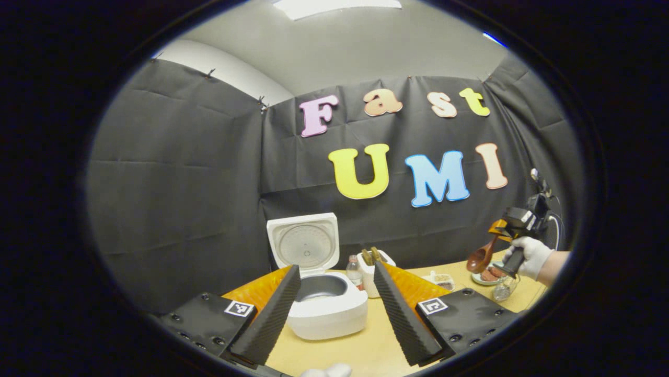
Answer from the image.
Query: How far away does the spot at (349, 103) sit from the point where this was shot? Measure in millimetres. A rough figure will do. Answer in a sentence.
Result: The spot at (349, 103) sits about 1021 mm away.
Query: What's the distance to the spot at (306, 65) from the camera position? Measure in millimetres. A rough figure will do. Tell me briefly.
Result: Somewhere near 1821 mm.
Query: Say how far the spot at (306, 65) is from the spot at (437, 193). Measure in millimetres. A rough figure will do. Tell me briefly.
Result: Estimated: 2584 mm.
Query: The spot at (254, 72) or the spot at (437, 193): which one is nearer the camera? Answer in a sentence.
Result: The spot at (437, 193) is closest.
